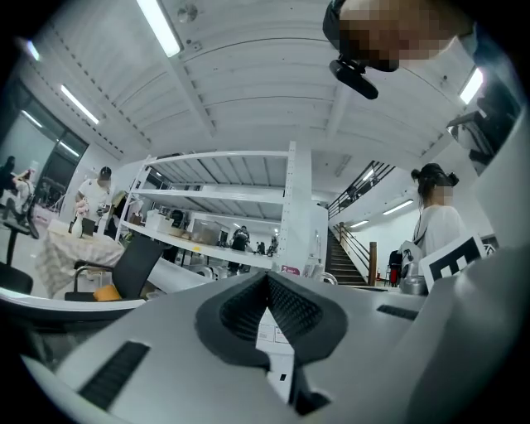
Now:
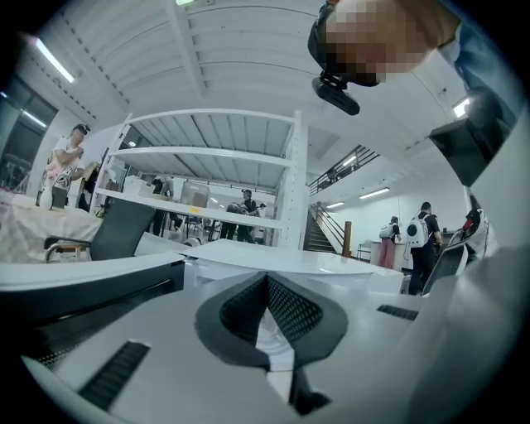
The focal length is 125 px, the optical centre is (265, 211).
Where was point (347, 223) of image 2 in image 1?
[371, 243]
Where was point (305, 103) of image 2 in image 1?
[307, 128]
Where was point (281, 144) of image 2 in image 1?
[283, 175]
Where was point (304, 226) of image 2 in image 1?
[324, 251]
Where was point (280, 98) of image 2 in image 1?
[282, 127]
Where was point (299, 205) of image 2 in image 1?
[305, 237]
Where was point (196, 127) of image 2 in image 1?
[204, 168]
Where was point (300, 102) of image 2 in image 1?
[302, 128]
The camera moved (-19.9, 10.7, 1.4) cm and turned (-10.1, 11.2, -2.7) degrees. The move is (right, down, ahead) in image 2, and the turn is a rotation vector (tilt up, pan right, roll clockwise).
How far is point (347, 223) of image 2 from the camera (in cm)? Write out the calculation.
Match in image 1: (371, 243)
Lens distortion: too large to triangulate
Depth: about 331.3 cm
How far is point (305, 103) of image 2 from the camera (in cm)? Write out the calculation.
Match in image 1: (307, 128)
Lens distortion: too large to triangulate
Depth: about 147.1 cm
